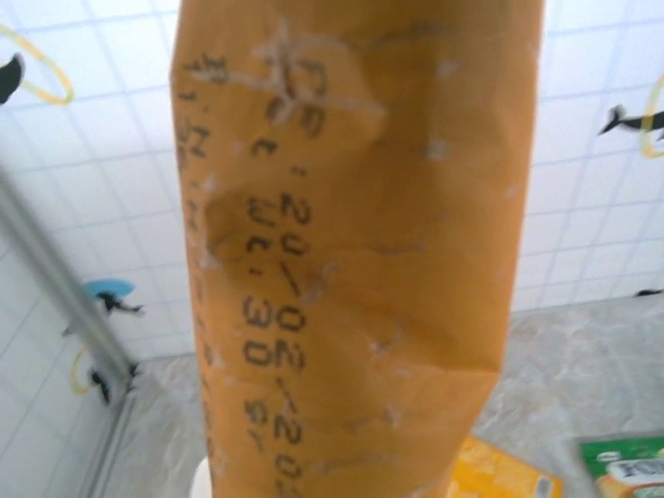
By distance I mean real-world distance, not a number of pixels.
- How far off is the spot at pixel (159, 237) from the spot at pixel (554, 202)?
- 57.8cm
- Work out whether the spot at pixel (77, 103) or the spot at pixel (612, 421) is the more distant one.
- the spot at pixel (612, 421)
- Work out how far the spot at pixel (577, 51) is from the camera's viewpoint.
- 46.7cm
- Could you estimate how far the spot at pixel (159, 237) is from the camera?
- 57.8cm
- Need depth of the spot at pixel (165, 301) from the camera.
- 65.7cm
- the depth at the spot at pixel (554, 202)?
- 59.6cm
